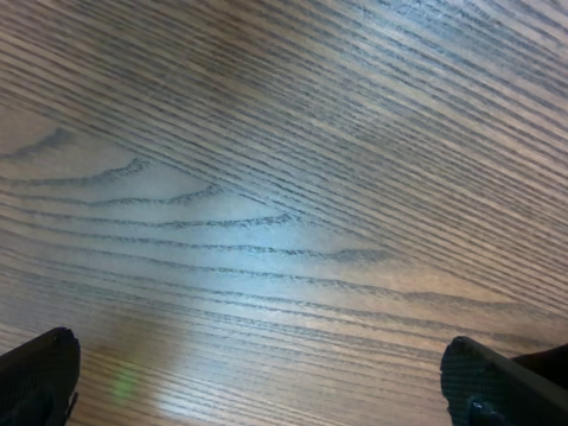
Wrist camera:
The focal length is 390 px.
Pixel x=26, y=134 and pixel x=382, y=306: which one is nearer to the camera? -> Should be pixel x=26, y=134.
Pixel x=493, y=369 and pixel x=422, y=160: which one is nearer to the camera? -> Should be pixel x=493, y=369.
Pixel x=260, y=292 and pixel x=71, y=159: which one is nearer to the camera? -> Should be pixel x=71, y=159.
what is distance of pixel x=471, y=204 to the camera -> It's roughly 6.3 inches from the lens.
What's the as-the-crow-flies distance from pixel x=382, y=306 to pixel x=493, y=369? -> 4.4 inches
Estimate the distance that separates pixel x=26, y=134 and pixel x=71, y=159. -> ~0.7 inches
